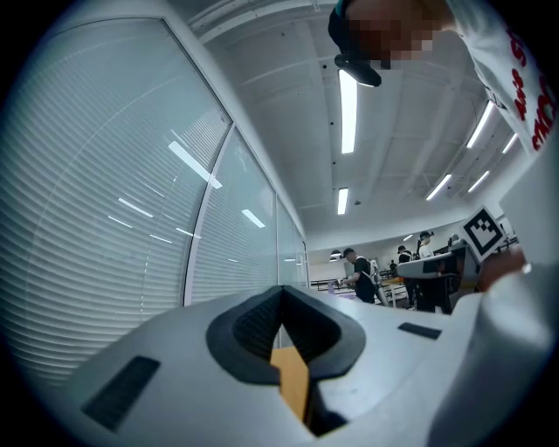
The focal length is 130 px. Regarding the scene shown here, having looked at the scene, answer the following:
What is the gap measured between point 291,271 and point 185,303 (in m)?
1.698

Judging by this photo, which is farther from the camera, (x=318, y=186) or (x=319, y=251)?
(x=319, y=251)

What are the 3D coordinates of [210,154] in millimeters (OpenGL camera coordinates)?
(-415, 413, -677)

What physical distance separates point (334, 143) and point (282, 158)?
1.154 metres

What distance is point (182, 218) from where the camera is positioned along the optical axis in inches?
18.82

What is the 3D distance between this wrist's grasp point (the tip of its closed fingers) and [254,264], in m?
0.936

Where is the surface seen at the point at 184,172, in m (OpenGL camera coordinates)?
(-0.439, 0.239, -0.507)

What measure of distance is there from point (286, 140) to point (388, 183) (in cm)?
353.1

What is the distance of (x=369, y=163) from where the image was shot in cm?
282.2

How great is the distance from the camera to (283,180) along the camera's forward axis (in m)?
2.483

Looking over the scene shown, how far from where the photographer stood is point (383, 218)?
3.929m

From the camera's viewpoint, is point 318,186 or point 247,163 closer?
point 247,163

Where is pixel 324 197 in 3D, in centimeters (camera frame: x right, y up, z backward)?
(137.6, 82.1, -391.9)

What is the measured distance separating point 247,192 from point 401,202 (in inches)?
216.36

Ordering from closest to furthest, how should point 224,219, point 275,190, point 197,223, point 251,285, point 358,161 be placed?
point 197,223 < point 224,219 < point 251,285 < point 275,190 < point 358,161

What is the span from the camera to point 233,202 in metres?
0.859

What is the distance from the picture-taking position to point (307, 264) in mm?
4052

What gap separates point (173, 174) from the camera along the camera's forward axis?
1.477 feet

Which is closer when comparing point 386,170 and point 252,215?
point 252,215

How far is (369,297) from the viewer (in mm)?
1670

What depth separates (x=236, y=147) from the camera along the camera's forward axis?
3.212 ft

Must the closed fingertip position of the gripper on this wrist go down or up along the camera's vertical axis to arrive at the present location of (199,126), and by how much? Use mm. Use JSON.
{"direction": "up", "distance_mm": 631}

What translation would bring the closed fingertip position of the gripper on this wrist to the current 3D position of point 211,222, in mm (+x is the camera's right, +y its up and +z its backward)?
(-361, 64, -528)

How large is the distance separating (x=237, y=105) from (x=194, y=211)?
125.9 cm

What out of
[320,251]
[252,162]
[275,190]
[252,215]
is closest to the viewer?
[252,215]

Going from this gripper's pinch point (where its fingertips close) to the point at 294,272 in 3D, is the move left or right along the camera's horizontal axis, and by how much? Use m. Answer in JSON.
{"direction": "right", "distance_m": 0.246}

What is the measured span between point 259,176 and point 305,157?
1.749m
